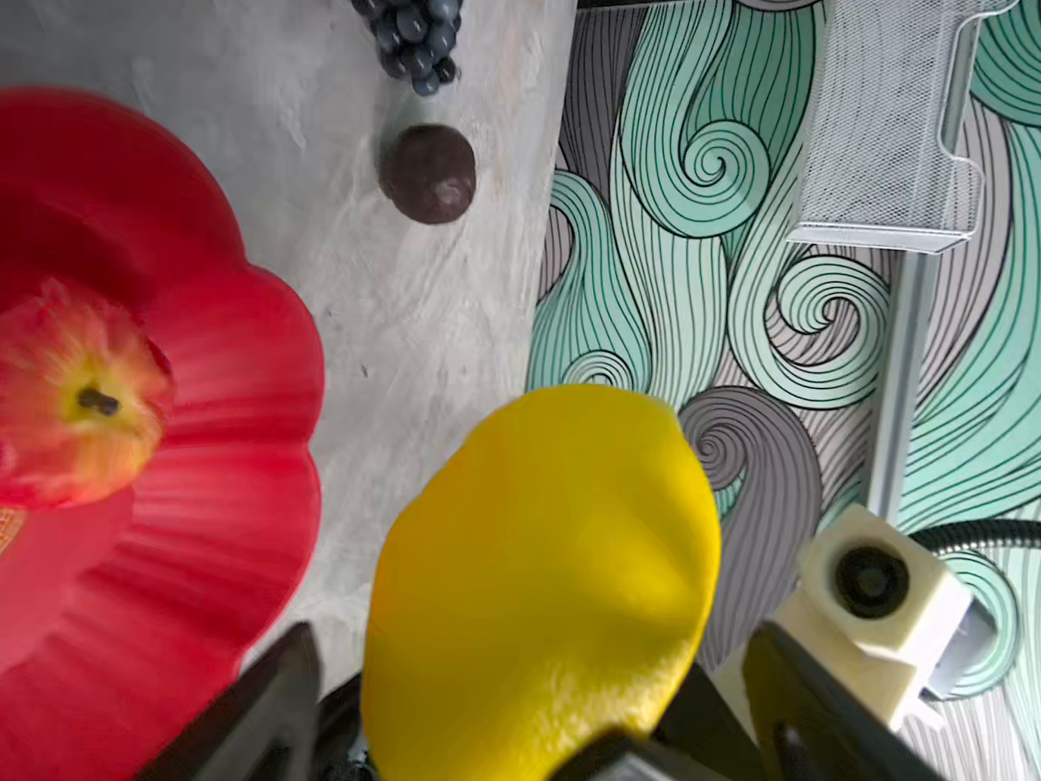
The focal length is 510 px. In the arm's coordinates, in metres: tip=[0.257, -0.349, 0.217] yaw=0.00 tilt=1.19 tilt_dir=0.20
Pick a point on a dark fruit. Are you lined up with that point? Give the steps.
Dark fruit: at (430, 165)
Spot straight below the gripper: (528, 649)
Gap right in the picture ≈ 0.221 m, ignoring height (the point only appears left of the landing spot because of the viewpoint)
Gap up in the picture ≈ 0.093 m
Picture right, in the arm's axes = (cos(yaw), sin(yaw)) = (cos(0.00), sin(0.00)) = (1.000, 0.000)
Picture up, in the arm's axes = (-sin(yaw), cos(yaw)) = (0.000, 1.000)
Move = gap right * picture right + gap up * picture up = 0.221 * (1.000, 0.000) + 0.093 * (0.000, 1.000) = (0.221, 0.093) m
Goal = tip + move = (0.257, -0.349) + (0.221, 0.093) = (0.478, -0.256) m
Distance to move = sqrt(0.221^2 + 0.093^2) = 0.240 m
Lined up (within 0.02 m)? 0.240 >= 0.02, so no
